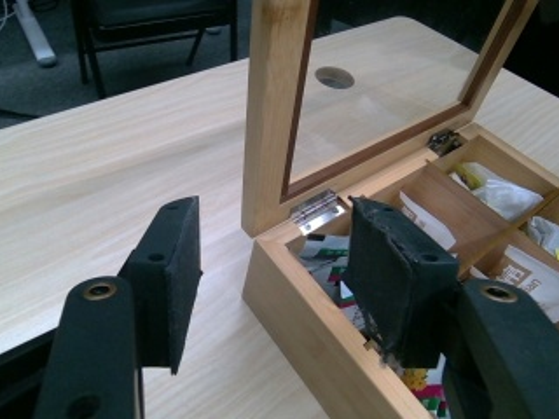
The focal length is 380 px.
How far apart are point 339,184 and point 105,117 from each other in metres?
0.255

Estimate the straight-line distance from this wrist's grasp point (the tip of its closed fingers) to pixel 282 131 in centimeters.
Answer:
8.6

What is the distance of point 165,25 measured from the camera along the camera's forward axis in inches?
38.44

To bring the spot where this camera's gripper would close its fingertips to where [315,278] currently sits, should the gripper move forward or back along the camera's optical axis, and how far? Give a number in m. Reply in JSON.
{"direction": "forward", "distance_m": 0.102}

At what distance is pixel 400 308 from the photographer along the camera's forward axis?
79 mm

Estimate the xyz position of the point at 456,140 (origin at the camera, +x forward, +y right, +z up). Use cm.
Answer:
(31.1, 13.8, 5.4)

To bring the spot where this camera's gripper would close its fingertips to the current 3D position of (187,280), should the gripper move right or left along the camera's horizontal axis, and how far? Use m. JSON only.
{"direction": "left", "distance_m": 0.021}

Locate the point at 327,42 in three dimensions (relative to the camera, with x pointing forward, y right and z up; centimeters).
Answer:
(19.6, 2.4, 8.5)

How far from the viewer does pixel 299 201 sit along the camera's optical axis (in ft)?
0.752

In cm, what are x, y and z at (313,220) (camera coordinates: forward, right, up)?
(23.1, 2.0, -0.7)

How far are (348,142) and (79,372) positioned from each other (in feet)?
0.716

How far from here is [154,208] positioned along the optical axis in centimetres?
30.7

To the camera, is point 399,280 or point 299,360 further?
point 299,360

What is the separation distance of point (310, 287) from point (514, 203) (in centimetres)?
17.5

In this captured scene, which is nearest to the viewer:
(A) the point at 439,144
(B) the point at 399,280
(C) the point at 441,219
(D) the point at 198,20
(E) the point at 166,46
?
(B) the point at 399,280

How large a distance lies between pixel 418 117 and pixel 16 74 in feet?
5.198

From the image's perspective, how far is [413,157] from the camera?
0.930ft

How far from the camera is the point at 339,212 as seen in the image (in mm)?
242

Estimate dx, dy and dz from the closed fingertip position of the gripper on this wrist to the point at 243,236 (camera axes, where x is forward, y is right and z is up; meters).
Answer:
(0.191, -0.028, -0.014)

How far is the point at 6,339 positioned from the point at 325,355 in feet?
0.647

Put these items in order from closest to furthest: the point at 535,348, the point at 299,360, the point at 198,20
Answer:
the point at 535,348 → the point at 299,360 → the point at 198,20

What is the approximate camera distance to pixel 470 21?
275 mm

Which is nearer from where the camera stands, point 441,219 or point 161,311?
point 161,311

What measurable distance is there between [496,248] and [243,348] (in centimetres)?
17.5

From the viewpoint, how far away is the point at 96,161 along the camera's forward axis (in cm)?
32.8

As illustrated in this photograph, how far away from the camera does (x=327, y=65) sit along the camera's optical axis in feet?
0.673

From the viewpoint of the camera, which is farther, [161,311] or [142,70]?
[142,70]
